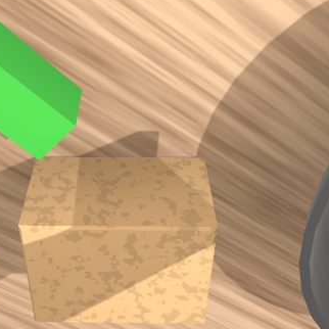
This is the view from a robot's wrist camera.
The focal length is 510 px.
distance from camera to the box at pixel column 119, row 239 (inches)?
approx. 6.1 in
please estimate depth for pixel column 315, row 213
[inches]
approx. 5.7 in
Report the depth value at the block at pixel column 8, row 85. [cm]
approx. 14.0 cm
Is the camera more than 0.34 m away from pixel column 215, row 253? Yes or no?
no
